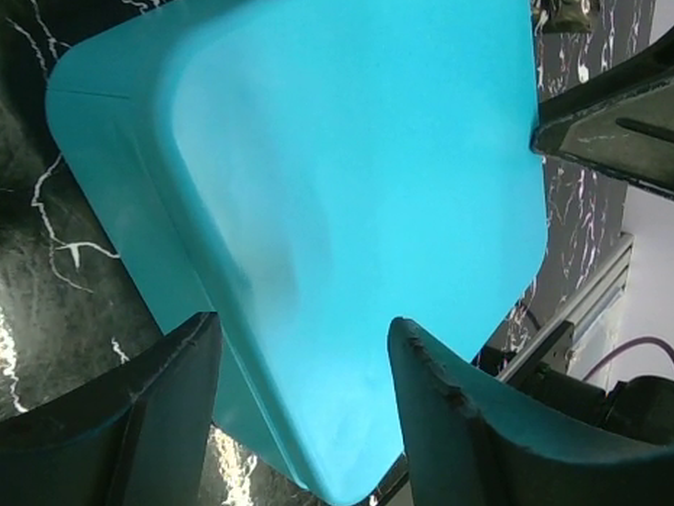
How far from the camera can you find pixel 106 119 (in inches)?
5.45

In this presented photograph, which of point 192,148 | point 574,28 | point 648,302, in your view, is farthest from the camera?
point 648,302

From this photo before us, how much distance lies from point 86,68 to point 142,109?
0.107 feet

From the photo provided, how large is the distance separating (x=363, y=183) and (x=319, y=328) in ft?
0.156

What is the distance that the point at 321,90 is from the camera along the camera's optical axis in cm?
15.9

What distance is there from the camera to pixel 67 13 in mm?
164

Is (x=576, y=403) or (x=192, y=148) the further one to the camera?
(x=576, y=403)

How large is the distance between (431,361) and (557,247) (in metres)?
0.465

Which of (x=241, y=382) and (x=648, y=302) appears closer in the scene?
(x=241, y=382)

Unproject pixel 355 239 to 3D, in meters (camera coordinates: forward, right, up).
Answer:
(0.182, 0.006, 0.004)

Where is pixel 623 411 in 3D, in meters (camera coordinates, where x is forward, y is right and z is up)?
(0.473, 0.237, -0.131)

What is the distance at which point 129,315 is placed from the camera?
204 mm

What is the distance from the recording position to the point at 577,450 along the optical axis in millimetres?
65

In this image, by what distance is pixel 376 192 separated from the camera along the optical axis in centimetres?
18.5

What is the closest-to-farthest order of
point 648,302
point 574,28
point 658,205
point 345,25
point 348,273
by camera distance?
point 345,25 → point 348,273 → point 574,28 → point 658,205 → point 648,302

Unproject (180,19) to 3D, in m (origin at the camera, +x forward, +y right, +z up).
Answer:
(0.141, -0.040, 0.059)

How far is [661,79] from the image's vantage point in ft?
0.793

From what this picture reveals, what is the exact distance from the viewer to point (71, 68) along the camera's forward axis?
149mm

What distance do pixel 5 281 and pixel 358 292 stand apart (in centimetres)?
11.1

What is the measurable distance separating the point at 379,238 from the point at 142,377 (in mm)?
109

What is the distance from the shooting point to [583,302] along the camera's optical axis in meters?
0.647

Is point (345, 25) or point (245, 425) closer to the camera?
point (345, 25)

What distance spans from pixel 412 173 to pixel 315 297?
0.059 metres
